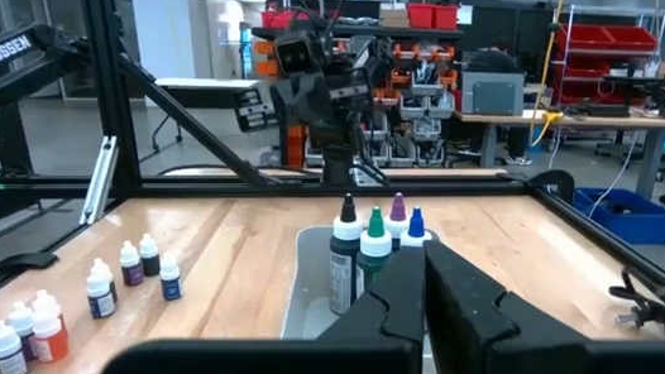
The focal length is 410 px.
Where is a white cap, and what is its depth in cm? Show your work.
Pixel: (3, 339)
Endpoints: (4, 322), (4, 356)
Span in pixels = 356 - 322 = 34 px
True span: about 2.5 cm
Depth = focal length * true span / span in pixels = 410 * 2.5 / 34 = 30.1 cm
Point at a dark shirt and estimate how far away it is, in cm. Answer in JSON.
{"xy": [491, 61], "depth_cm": 244.6}
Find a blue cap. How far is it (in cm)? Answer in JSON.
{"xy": [415, 223], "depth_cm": 35.0}
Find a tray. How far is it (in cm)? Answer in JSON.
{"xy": [309, 316], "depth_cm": 39.6}
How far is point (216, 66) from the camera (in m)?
4.53
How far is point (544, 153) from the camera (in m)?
3.83
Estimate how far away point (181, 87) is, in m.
3.48
